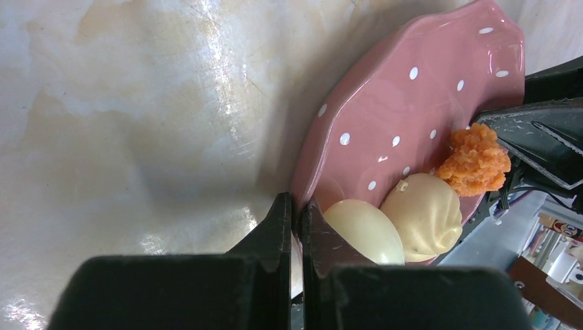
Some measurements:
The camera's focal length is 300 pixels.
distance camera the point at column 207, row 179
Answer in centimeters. 12.4 cm.
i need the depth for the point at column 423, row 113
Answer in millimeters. 174 mm.
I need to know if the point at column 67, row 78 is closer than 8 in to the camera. Yes.
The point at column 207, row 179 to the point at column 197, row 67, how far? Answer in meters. 0.045 m.
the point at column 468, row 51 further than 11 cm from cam Yes.
